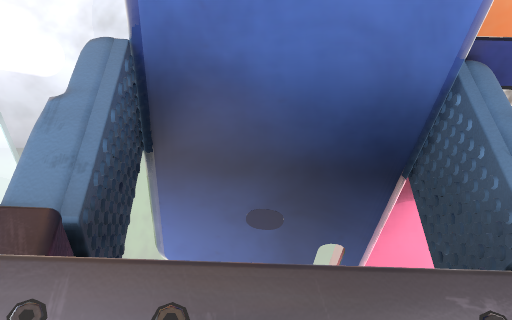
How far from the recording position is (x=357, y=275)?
0.068 meters

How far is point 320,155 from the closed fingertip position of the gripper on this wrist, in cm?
1.7

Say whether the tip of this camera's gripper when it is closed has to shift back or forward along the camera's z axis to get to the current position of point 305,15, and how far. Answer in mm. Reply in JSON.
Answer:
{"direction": "back", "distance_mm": 29}

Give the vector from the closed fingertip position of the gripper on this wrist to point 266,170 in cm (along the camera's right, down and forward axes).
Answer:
(-0.5, 1.7, 0.7)

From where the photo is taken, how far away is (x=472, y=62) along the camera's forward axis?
117mm

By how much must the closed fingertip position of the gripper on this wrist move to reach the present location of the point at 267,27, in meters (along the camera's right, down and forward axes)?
(-0.005, -0.014, -0.027)

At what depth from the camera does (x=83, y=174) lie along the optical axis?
8.5 cm

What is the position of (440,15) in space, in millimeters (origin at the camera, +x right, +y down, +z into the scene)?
(38, -30, 99)

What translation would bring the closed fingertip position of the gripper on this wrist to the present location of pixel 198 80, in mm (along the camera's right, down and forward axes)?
(-21, -5, -15)

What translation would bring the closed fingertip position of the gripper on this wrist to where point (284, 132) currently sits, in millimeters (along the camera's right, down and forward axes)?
(0, 7, -4)

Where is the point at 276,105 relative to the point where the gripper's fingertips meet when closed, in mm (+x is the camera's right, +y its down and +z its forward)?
(-2, 1, -11)

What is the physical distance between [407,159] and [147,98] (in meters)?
0.071

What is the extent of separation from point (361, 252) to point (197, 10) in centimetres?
10.2

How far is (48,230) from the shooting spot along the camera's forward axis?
0.075m

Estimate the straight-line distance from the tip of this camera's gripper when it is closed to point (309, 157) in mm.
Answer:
16

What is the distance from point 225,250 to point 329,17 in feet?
0.315

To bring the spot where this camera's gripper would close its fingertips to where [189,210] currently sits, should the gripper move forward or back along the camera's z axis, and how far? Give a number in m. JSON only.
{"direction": "forward", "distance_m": 0.024}

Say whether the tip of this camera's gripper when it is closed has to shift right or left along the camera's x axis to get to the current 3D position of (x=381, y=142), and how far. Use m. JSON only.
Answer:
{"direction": "right", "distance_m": 0.025}

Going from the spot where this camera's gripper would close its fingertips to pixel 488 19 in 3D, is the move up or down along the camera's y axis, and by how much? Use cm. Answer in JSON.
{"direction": "up", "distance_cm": 1.9}

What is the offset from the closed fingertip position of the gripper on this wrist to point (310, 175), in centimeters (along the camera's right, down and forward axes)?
(0.8, 1.9, 0.8)
